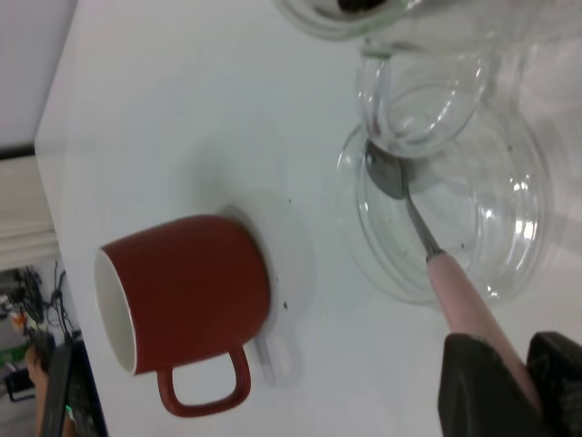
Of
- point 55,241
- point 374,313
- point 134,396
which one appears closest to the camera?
point 374,313

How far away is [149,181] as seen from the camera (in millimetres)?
487

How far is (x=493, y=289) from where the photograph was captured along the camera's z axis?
0.207m

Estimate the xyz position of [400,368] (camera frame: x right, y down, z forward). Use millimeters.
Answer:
(54, 68, 261)

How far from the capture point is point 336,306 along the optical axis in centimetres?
29.2

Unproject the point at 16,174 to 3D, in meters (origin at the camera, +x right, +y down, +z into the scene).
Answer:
(-0.430, -0.080, 0.891)

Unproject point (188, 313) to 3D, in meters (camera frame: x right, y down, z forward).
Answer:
(-0.055, 0.050, 0.310)

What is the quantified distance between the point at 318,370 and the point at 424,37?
0.637 feet

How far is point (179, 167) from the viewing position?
42.4 cm

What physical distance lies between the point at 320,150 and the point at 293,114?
28mm

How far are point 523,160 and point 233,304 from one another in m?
0.190

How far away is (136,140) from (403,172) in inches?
12.81

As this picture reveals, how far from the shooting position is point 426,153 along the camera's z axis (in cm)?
21.5

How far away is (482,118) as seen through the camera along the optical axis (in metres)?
0.195

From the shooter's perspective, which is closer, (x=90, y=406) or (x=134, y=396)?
(x=134, y=396)

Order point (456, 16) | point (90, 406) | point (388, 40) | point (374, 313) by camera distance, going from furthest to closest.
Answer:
point (90, 406)
point (374, 313)
point (388, 40)
point (456, 16)

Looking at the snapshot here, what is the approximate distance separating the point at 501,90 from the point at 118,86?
0.394 m

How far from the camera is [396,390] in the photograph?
0.875 ft

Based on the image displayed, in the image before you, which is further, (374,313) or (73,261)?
(73,261)

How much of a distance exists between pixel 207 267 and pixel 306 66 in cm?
12.6

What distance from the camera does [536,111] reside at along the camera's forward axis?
0.179m

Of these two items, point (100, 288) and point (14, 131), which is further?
point (14, 131)

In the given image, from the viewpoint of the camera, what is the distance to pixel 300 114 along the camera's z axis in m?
0.283
